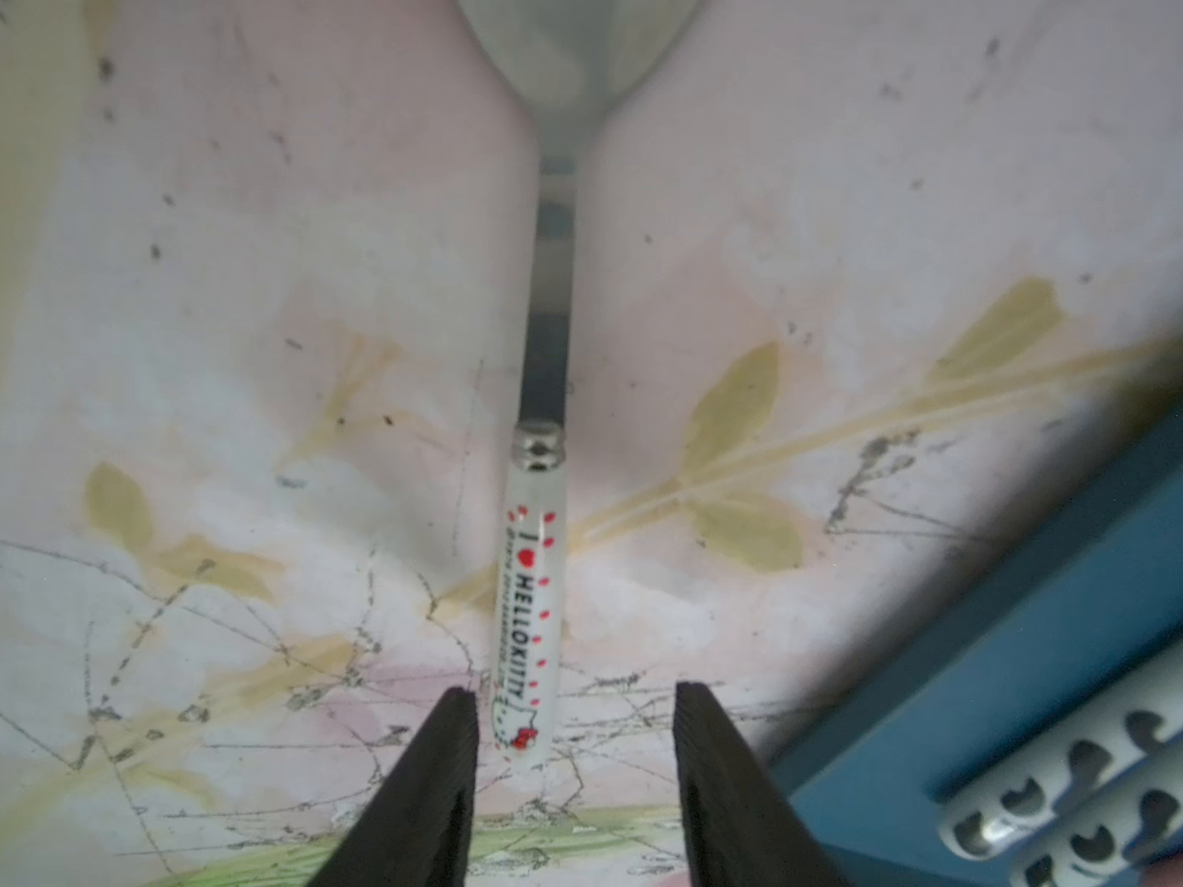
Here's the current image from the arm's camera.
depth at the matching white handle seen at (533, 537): 8.5 cm
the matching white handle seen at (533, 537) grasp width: 1.3 cm
